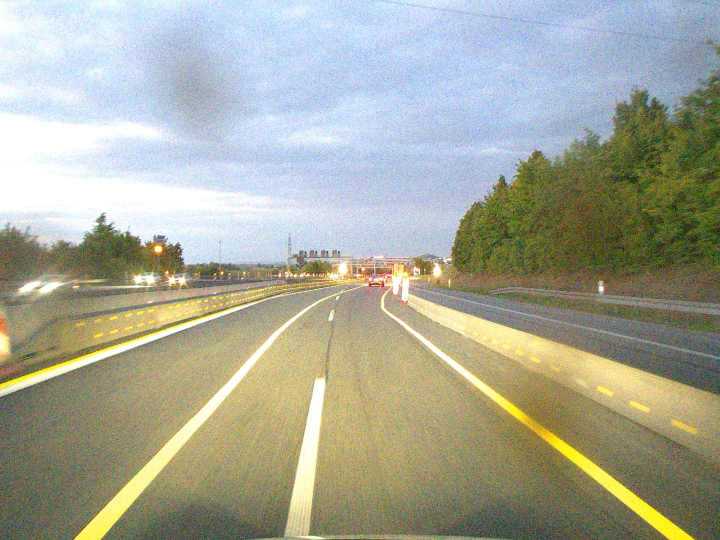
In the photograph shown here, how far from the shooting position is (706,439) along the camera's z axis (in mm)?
6255

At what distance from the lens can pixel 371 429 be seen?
23.3 feet

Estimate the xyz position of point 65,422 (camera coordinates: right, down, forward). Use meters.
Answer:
(-2.99, 1.47, 7.32)

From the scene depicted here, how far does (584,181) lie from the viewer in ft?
176

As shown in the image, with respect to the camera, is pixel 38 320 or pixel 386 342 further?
pixel 386 342

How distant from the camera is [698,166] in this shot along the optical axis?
3197cm

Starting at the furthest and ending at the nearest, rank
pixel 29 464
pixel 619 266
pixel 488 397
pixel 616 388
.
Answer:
pixel 619 266 > pixel 488 397 > pixel 616 388 > pixel 29 464

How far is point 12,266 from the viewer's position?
2607 inches

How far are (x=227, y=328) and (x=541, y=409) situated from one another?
12214 millimetres

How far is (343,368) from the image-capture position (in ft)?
38.4

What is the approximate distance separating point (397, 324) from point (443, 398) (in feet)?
42.1

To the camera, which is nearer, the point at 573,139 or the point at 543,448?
the point at 543,448

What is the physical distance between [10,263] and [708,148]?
57433 mm

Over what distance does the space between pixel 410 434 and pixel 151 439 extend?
2399 millimetres

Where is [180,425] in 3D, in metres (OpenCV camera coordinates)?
(-1.78, 1.47, 7.19)

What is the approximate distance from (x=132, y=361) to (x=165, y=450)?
638cm

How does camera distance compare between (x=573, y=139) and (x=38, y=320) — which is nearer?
(x=38, y=320)

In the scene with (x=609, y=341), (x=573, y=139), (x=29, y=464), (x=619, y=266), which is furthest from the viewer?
(x=573, y=139)

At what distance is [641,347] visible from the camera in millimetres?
15929

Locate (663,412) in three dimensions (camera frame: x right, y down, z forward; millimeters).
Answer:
(2971, 1328, 7162)

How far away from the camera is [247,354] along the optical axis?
1331 cm

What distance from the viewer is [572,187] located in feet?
200

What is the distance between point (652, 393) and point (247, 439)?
4.12 meters
